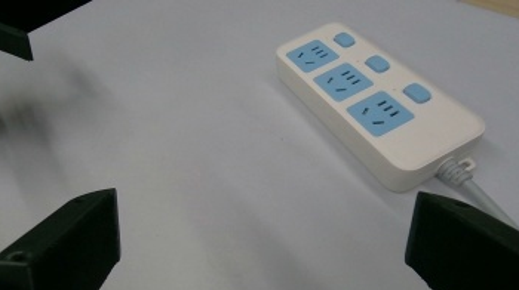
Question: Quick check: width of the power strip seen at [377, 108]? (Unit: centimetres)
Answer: I'd estimate 7.7cm.

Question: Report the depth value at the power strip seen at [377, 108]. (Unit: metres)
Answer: Approximately 0.231m.

